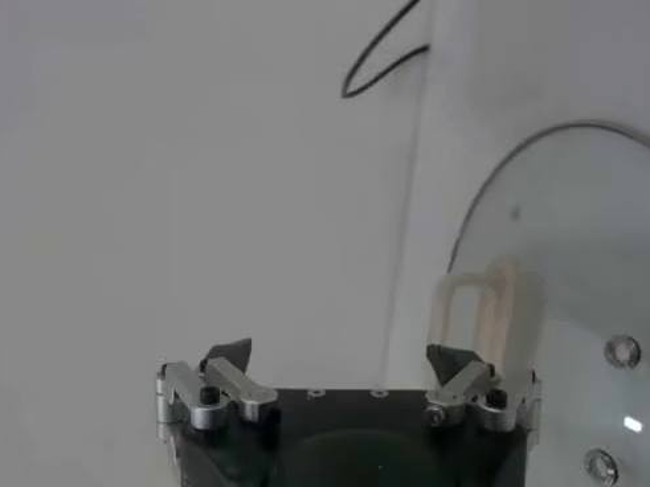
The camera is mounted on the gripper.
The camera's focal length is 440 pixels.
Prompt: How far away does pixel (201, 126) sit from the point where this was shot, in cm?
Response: ~56.4cm

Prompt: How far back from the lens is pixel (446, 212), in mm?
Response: ~465mm

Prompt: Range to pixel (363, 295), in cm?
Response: ~60.8cm

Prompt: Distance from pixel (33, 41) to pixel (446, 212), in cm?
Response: ~53.5cm

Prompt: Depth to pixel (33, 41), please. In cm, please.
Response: ~52.4cm

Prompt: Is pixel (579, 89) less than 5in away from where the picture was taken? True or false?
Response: false

